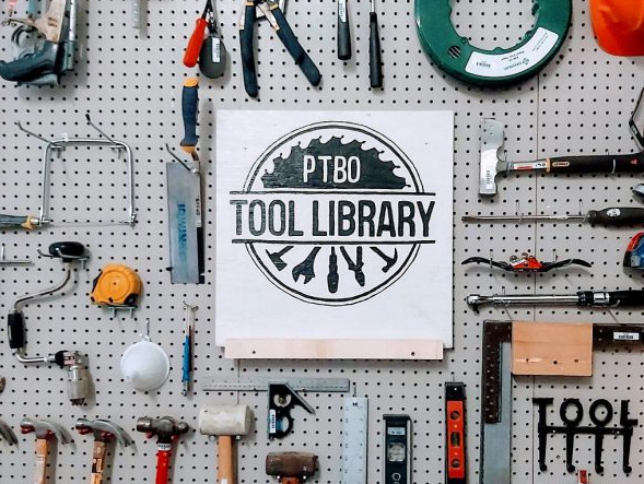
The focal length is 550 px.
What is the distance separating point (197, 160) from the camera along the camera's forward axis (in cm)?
135

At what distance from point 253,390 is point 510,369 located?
0.63 metres

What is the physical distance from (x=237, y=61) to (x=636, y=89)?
3.16ft

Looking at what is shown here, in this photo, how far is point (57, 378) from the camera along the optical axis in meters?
1.38

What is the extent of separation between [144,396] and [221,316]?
0.28m

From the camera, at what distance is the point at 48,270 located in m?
1.38

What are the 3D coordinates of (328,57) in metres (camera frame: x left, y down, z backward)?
(-0.02, -0.45, -1.34)

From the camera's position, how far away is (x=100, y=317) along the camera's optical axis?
54.1 inches

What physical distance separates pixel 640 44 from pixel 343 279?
88 centimetres

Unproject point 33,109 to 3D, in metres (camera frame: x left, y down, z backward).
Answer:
(0.71, -0.33, -1.37)

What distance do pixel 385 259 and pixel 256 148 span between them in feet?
1.36

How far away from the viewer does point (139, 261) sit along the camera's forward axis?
4.48ft

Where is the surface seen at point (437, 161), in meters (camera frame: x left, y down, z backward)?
(-0.28, -0.20, -1.33)

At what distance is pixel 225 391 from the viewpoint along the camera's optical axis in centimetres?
136

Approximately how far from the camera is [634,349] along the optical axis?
1.31m

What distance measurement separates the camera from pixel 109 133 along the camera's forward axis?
4.46ft

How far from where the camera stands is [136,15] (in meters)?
1.34

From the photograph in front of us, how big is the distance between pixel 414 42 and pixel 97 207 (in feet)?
2.87
